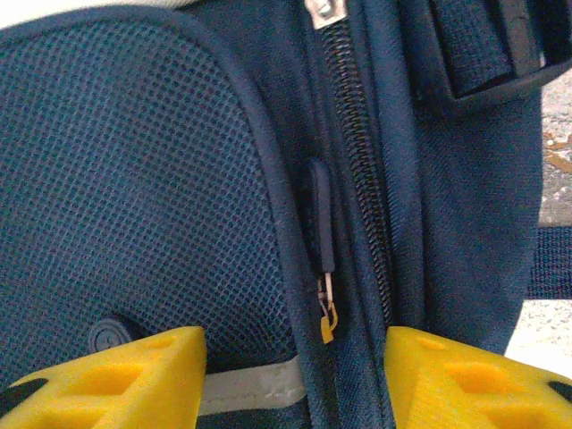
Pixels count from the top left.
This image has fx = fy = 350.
Would the left arm have the shorter reach to the buckle at column 427, row 64, if arms stood at the photo's left and right edges?
A: no
B: yes
=> A
Mirror the photo across its vertical centre line. From the buckle at column 427, row 64, which way is the metal zipper slider at column 331, row 15 now, left or right?
A: right
B: left
=> A
